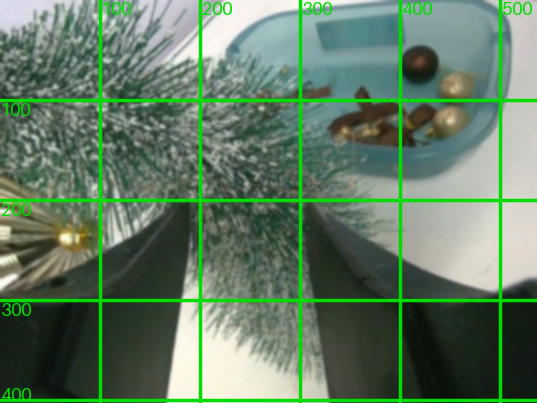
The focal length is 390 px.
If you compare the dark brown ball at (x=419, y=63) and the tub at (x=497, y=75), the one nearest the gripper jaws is the tub.
